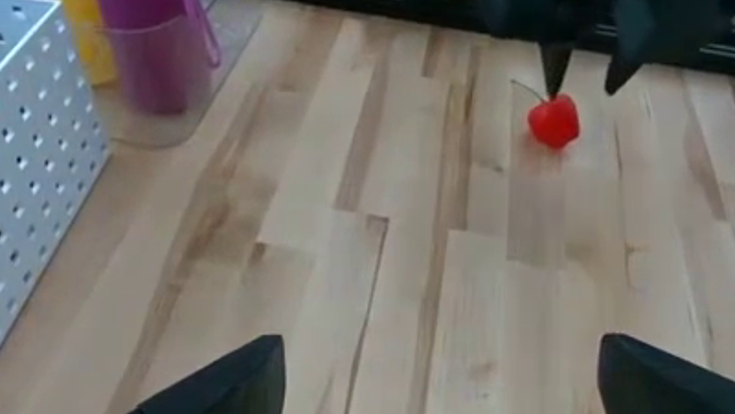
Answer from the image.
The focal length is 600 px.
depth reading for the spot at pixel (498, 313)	0.386 meters.
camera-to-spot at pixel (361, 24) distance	0.621 meters.
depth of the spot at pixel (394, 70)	0.568 meters.
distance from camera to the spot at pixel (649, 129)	0.534 meters.
